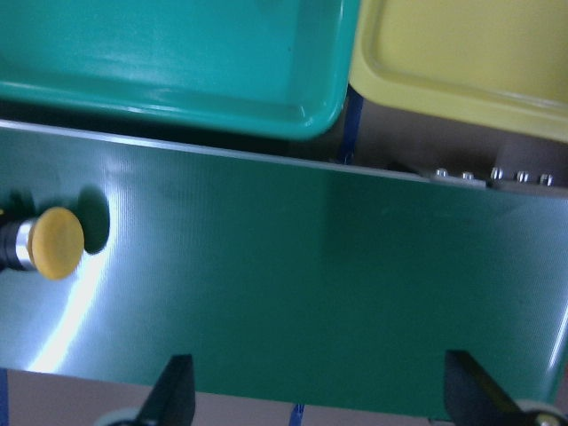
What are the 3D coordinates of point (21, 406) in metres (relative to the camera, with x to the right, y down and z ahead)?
(-0.220, 0.162, 0.341)

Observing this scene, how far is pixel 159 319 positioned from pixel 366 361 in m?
0.126

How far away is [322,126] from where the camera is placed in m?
0.249

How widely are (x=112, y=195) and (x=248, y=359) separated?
124 mm

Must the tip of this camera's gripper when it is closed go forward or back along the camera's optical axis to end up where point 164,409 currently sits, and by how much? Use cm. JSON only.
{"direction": "back", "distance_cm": 4.9}

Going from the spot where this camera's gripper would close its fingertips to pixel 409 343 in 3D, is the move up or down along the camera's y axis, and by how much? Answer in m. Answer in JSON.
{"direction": "down", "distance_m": 0.020}

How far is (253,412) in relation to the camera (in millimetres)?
340

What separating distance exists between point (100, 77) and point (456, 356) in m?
0.262

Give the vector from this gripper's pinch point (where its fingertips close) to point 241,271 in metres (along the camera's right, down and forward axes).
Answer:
(-0.037, -0.025, 0.075)

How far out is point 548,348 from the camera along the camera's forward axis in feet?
0.811

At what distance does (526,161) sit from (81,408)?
1.297 feet

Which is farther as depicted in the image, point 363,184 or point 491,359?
point 491,359

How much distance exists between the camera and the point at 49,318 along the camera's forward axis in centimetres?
24.4

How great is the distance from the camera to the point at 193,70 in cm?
26.9

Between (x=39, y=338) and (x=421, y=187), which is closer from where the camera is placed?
(x=421, y=187)

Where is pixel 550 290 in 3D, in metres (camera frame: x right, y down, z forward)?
(0.153, 0.045, 0.238)

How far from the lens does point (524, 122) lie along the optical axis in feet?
0.825

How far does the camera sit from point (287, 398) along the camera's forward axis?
0.834ft

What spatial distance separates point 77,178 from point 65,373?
0.121 meters

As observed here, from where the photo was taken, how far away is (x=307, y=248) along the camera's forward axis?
0.231 m

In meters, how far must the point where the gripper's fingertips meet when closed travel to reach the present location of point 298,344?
0.088

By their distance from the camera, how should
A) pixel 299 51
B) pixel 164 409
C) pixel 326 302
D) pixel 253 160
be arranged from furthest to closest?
pixel 299 51 > pixel 326 302 > pixel 253 160 > pixel 164 409

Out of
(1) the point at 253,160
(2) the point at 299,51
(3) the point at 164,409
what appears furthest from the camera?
(2) the point at 299,51

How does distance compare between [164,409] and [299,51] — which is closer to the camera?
[164,409]

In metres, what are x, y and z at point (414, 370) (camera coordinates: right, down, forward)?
(0.078, 0.096, 0.250)

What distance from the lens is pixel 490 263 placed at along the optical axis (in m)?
0.233

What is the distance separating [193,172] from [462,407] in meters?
0.162
